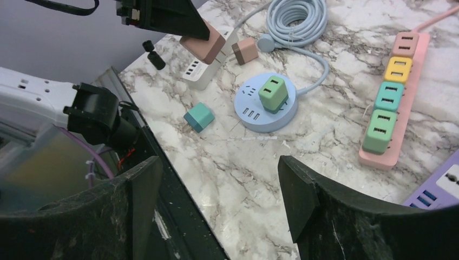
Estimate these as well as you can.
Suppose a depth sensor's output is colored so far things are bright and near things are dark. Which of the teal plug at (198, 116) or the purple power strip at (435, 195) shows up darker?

The purple power strip

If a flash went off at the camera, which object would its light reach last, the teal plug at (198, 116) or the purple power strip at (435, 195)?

The teal plug

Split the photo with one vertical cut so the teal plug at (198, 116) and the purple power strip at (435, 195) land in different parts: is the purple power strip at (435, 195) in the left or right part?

Right

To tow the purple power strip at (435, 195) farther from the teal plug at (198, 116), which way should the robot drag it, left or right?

Right

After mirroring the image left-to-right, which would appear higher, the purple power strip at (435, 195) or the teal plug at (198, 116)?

The teal plug

